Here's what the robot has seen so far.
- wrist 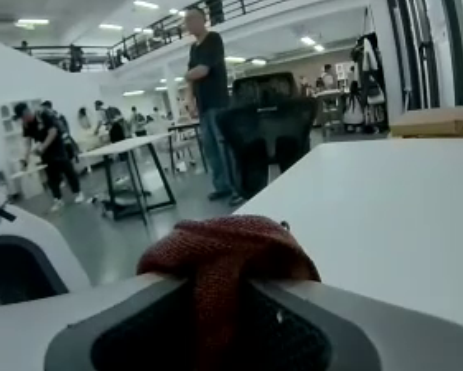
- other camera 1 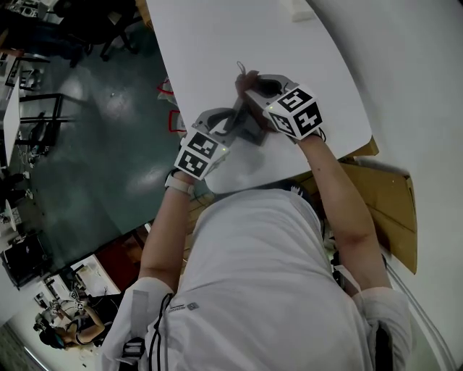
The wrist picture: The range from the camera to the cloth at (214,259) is 0.101 m.
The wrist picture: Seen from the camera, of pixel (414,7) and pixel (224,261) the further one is pixel (414,7).
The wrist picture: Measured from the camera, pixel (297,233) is 0.422 m away.
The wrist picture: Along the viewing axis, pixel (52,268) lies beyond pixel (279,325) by 0.046 m.
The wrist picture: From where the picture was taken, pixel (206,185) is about 3.251 m away.
